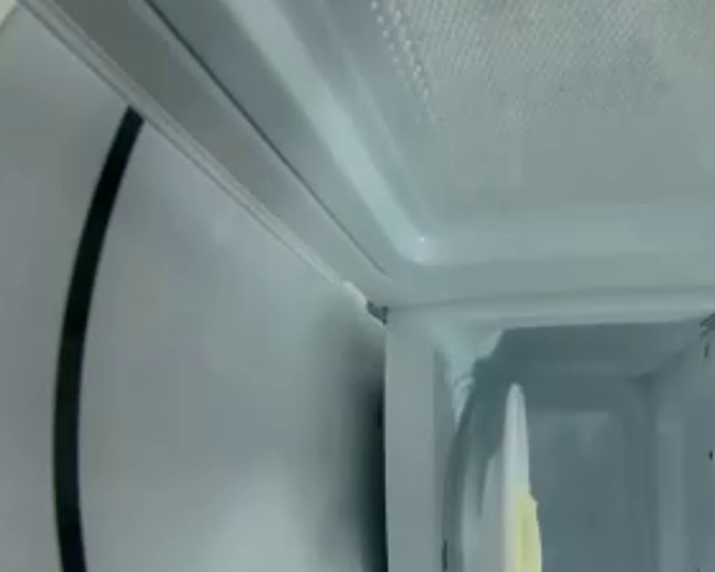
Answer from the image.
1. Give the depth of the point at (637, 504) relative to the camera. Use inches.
Around 10.7 inches.
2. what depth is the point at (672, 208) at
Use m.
Around 0.119 metres.
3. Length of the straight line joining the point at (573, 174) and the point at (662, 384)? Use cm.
Around 29.1 centimetres.
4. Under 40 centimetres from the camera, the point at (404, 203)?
Yes.
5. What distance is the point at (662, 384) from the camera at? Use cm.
Around 28.1 centimetres.
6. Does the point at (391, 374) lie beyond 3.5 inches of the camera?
Yes.
